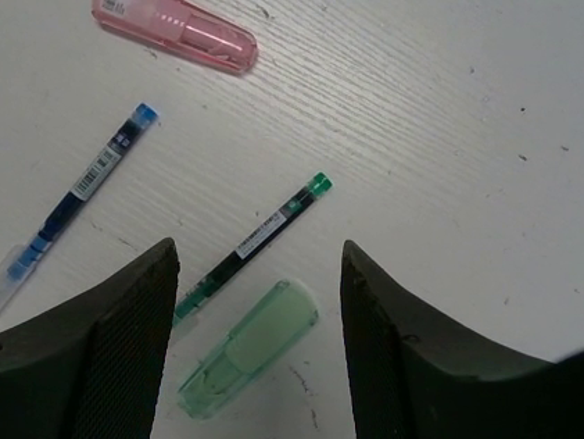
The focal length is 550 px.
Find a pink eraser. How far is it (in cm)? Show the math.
Pixel: (133, 9)
Endpoints: (165, 48), (184, 2)
Size in the image = sqrt((184 - 165)^2 + (48 - 2)^2) = 50 px
Physical size: about 2.5 cm
Depth = focal length * physical size / size in the image = 550 * 2.5 / 50 = 27.5 cm
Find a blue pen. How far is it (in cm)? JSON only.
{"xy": [22, 259], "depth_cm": 27.6}
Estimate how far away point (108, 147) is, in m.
0.273
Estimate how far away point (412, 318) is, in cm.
9.3
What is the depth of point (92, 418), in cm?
8.2
